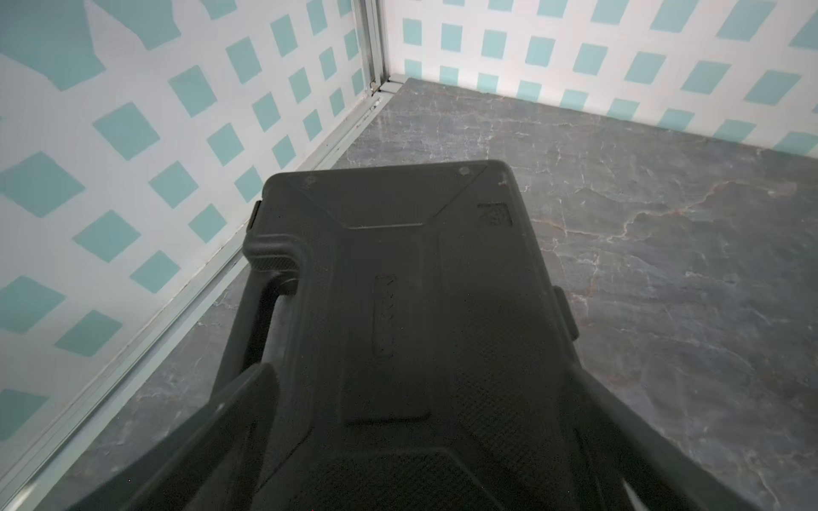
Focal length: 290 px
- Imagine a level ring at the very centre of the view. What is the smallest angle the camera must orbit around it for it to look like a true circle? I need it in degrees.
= 38
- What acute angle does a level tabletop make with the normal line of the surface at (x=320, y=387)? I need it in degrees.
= 88
